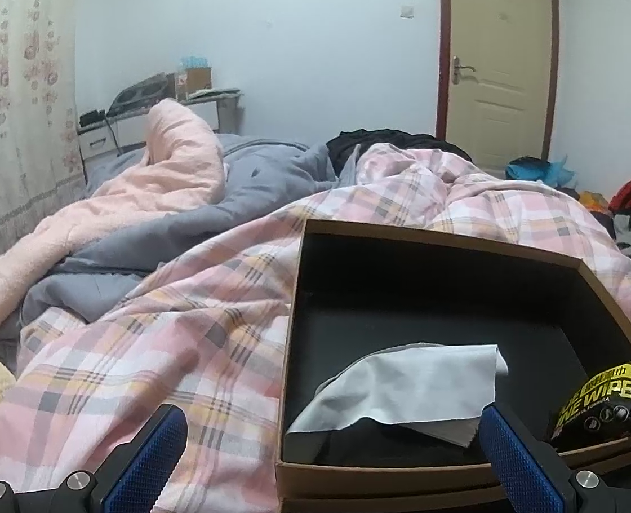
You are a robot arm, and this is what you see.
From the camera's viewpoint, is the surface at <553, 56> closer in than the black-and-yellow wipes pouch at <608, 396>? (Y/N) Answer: N.
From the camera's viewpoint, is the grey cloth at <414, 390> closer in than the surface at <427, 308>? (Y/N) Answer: Y.
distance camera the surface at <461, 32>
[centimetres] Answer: 167.1 centimetres.
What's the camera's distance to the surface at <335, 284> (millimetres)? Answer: 321 millimetres.
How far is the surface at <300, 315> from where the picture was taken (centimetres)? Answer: 29.9 centimetres.
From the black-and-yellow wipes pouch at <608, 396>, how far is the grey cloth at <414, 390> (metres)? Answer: 0.141 metres.
